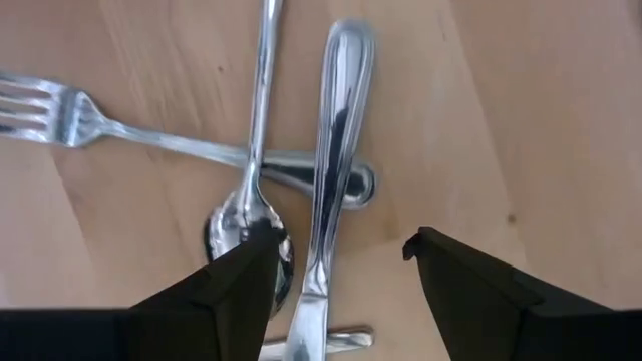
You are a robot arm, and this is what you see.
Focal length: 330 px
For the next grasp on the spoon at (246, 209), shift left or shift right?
Left.
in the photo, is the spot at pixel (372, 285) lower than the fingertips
Yes.
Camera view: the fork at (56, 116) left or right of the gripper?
Left.
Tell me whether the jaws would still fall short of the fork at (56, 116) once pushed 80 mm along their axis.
No.
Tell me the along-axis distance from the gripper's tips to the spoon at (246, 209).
Approximately 2.8 cm.
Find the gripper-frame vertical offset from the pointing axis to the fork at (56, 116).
3.5 cm up.
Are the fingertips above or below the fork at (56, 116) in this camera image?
Below.
